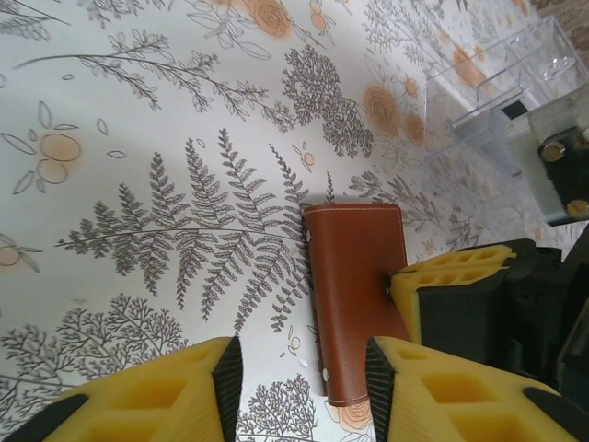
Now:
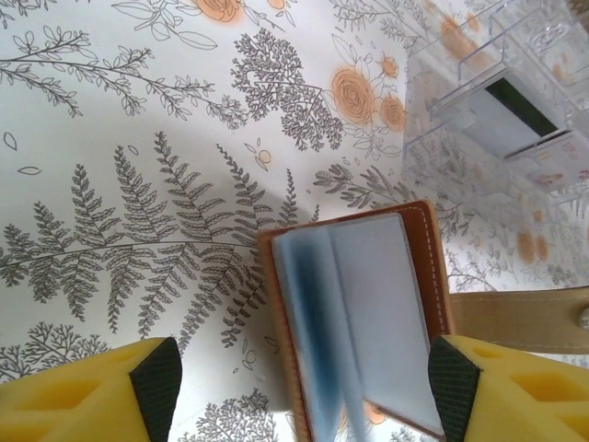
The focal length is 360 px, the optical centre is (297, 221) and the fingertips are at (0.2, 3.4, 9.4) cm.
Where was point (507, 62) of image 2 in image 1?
[522, 87]
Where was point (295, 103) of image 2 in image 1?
[334, 113]
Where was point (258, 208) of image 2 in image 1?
[303, 205]
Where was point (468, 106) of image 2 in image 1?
[487, 124]
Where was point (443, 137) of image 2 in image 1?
[456, 154]
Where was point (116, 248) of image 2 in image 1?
[185, 231]
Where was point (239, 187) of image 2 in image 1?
[287, 185]
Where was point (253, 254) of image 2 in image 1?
[298, 247]
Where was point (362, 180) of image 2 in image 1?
[389, 188]
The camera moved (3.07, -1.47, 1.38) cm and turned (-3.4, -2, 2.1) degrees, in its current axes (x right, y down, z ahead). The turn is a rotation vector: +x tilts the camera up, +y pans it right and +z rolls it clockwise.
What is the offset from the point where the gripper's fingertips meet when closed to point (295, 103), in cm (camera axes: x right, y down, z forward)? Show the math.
Same point in image 1: (334, 113)
Lens distortion: small
Corrected for the turn = (334, 113) rotated by (3.4, 2, -2.1) degrees = (343, 87)
Disparity in x = 343 - 295 = 48 px
Pixels from centre = 343 - 297 = 46 px
Depth = (focal length * move right - pixels from centre * move ahead) / disparity = (360 * 3.07 - 46 * 1.38) / 48 = (1105.2 - 63.48) / 48 = 1041.72 / 48 = 21.7 cm
Right of the camera = (x - centre x) * depth / focal length = (295 - 297) * 21.7 / 360 = -0.1 cm
Down from the camera = (y - centre y) * depth / focal length = (103 - 221) * 21.7 / 360 = -7.1 cm
From the fingertips = (right, down, depth) - fingertips = (-0.1, -7.1, 21.7) - (0.2, 3.4, 9.4) = (-0.3, -10.5, 12.3) cm
Is that point where the fingertips would close? no
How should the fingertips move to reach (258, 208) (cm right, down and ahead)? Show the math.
Same point in image 1: (303, 205)
Lens distortion: small
Corrected for the turn = (303, 205) rotated by (3.4, 2, -2.1) degrees = (315, 183)
Disparity in x = 315 - 258 = 57 px
Pixels from centre = 315 - 297 = 18 px
Depth = (focal length * move right - pixels from centre * move ahead) / disparity = (360 * 3.07 - 18 * 1.38) / 57 = (1105.2 - 24.84) / 57 = 1080.36 / 57 = 19.0 cm
Right of the camera = (x - centre x) * depth / focal length = (258 - 297) * 19.0 / 360 = -2.1 cm
Down from the camera = (y - centre y) * depth / focal length = (208 - 221) * 19.0 / 360 = -0.7 cm
From the fingertips = (right, down, depth) - fingertips = (-2.1, -0.7, 19.0) - (0.2, 3.4, 9.4) = (-2.3, -4.1, 9.6) cm
Is that point where the fingertips would close? no
